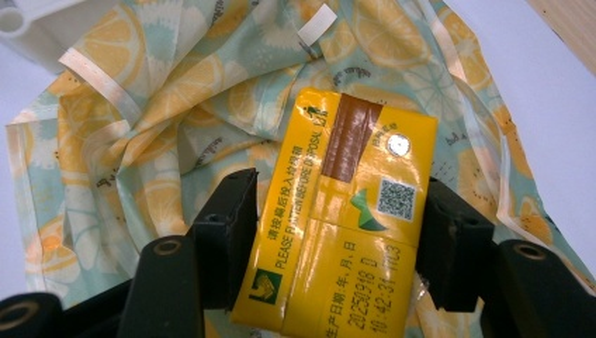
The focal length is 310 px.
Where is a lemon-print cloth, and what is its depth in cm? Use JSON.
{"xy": [162, 113], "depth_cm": 13.9}
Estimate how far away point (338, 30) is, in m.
0.168
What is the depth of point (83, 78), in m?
0.118
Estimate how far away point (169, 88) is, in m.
0.139
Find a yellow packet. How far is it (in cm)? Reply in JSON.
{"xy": [328, 283], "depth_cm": 6.0}
